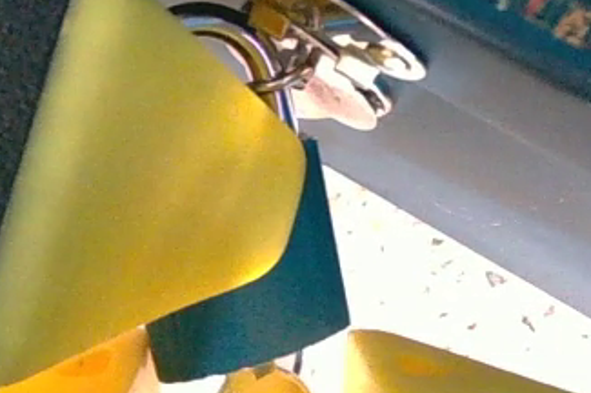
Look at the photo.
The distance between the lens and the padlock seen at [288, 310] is three inches.
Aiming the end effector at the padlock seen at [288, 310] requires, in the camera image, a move up.
